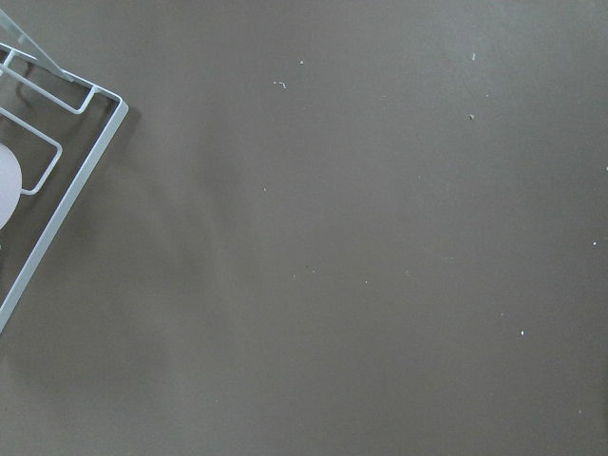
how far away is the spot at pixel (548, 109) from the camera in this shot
36.3 cm
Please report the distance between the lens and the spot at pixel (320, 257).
33.7 cm
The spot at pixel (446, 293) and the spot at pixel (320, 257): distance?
10.0 cm
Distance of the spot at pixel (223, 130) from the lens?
34.9 cm
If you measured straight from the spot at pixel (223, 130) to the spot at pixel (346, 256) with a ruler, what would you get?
13.8 cm
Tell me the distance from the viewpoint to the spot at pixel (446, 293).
33.7 cm
